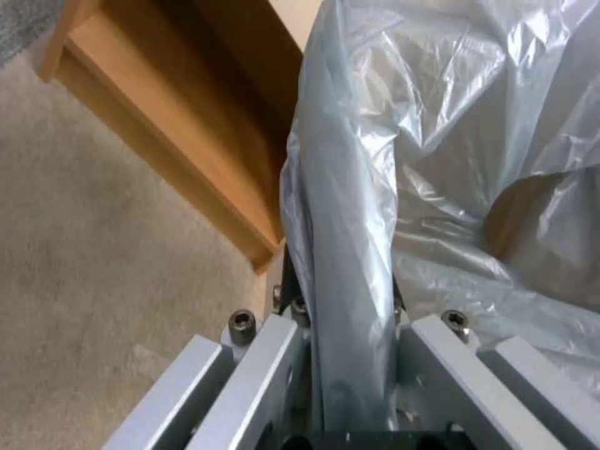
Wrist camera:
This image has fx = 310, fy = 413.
In this image, the depth of the spot at pixel (29, 369) is roughly 0.291 meters.
The direct distance between the spot at pixel (177, 312) and the spot at pixel (15, 414) works out to 0.181 meters.
The spot at pixel (100, 280) sits 0.365 meters from the camera.
Comparing the spot at pixel (234, 100) with the spot at pixel (135, 360), the nearer to the camera is the spot at pixel (135, 360).
The depth of the spot at pixel (177, 312) is 0.432 meters.
Along the camera's viewing axis, the spot at pixel (148, 94) is 0.431 meters out.
